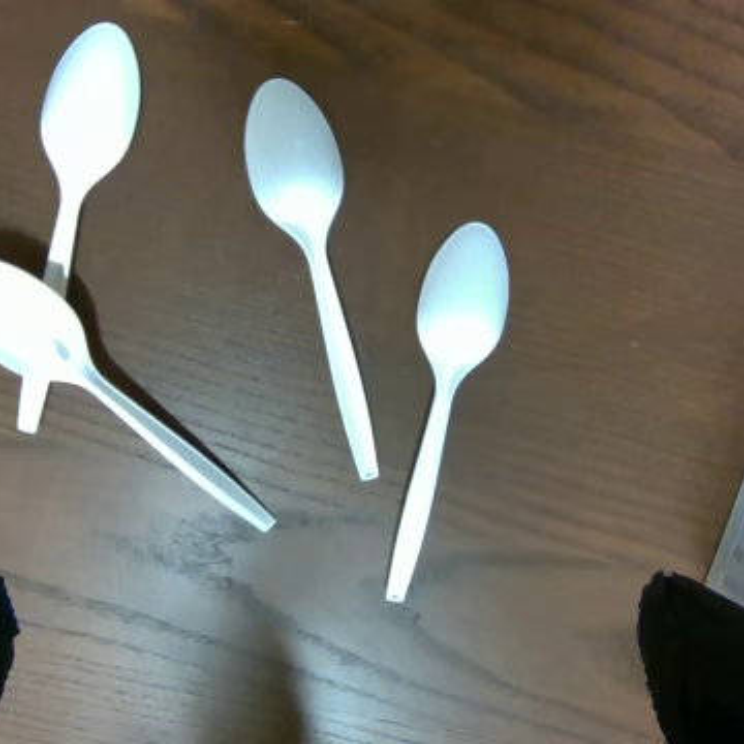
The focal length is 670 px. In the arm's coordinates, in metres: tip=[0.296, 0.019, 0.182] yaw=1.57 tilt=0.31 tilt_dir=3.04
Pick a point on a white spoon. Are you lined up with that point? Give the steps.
White spoon: pixel (294, 162)
Spot straight below the gripper: (302, 384)
Error right in the picture ≈ -0.003 m
Error up in the picture ≈ 0.091 m
Picture right, in the arm's axes = (cos(yaw), sin(yaw)) = (cos(1.57), sin(1.57)) = (0.001, 1.000)
Picture up, in the arm's axes = (-sin(yaw), cos(yaw)) = (-1.000, 0.001)
Move = error right * picture right + error up * picture up = -0.003 * (0.001, 1.000) + 0.091 * (-1.000, 0.001) = (-0.091, -0.003) m
Target = tip + move = (0.296, 0.019) + (-0.091, -0.003) = (0.205, 0.016) m
Distance to move = sqrt((-0.091)^2 + (-0.003)^2) = 0.091 m
Lined up (within 0.02 m)? 0.091 >= 0.02, so no
